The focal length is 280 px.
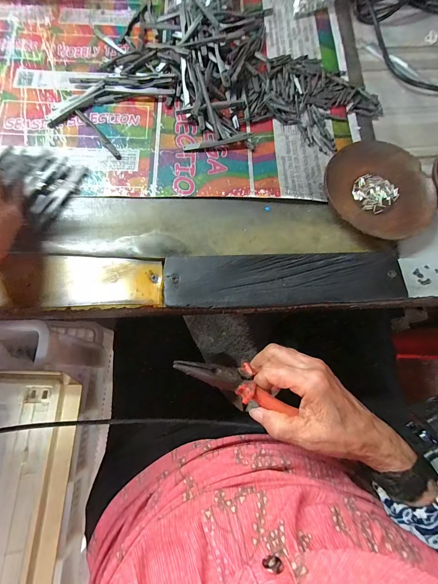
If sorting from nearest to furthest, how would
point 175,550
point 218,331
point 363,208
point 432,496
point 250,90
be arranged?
1. point 175,550
2. point 432,496
3. point 363,208
4. point 250,90
5. point 218,331

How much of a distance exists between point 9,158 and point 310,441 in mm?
348

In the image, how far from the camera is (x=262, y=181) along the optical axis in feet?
0.981

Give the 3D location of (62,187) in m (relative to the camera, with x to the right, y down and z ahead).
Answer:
(-0.162, -0.108, 0.276)

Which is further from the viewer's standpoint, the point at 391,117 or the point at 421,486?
the point at 391,117

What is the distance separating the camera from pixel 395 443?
0.801 ft

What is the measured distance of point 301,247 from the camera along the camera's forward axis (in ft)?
0.935

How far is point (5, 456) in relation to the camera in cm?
30.4

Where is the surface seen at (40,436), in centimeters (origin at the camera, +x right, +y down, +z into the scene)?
(-20.6, 16.6, 31.6)

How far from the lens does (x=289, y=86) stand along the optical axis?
1.099 ft

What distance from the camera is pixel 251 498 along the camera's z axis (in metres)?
0.235

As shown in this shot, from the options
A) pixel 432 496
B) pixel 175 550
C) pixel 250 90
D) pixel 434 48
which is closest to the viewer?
pixel 175 550

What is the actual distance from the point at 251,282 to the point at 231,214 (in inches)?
3.11

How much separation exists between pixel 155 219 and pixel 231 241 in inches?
3.17

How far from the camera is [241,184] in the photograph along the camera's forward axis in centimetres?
29.6

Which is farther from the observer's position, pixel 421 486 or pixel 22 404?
pixel 22 404

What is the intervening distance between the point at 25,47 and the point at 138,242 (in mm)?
312

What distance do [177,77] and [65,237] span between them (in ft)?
0.752

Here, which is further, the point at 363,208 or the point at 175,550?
the point at 363,208

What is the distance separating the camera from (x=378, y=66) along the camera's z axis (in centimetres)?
36.3

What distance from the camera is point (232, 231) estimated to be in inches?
11.21

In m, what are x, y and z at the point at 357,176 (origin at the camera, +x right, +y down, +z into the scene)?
(0.148, -0.125, 0.302)

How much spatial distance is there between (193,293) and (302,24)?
1.336 ft
